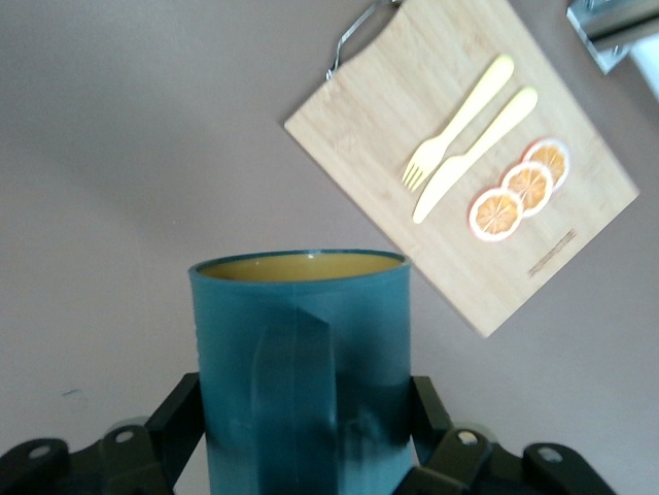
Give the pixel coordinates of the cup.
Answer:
(301, 372)

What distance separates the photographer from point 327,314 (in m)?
0.11

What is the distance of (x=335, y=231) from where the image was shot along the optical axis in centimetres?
42.5

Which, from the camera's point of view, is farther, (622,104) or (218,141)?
(622,104)

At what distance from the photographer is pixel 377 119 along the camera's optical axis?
0.39 m

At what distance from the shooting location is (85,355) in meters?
0.42

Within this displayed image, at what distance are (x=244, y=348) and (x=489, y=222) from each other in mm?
375

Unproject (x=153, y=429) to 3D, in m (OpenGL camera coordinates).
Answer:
(-0.052, -0.051, -0.115)

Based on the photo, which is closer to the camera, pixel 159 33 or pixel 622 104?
pixel 159 33

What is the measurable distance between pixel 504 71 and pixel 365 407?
386mm

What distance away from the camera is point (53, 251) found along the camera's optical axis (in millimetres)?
389

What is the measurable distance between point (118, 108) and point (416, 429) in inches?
14.93

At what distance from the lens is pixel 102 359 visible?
1.380 ft

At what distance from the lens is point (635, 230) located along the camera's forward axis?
1.570ft

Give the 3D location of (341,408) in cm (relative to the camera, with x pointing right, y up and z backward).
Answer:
(0.2, -4.4, -11.3)

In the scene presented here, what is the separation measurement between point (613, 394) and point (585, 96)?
1.273 ft

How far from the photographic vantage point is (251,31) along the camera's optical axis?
37.1cm

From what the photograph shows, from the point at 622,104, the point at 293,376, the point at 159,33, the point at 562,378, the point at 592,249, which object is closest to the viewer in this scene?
the point at 293,376
